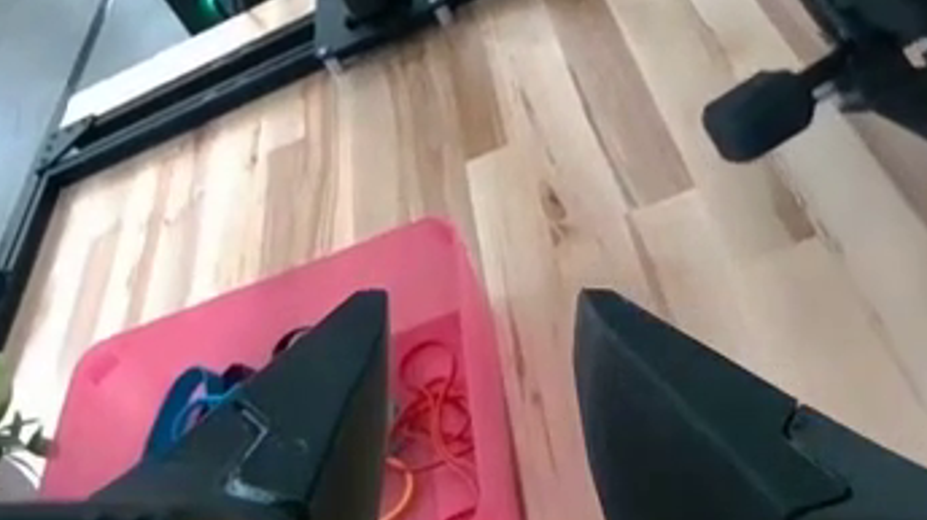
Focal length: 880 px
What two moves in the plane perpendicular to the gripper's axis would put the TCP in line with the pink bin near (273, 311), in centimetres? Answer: 9.7 cm left, 19.0 cm down
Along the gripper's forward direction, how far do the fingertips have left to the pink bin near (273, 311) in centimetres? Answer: 36.2 cm
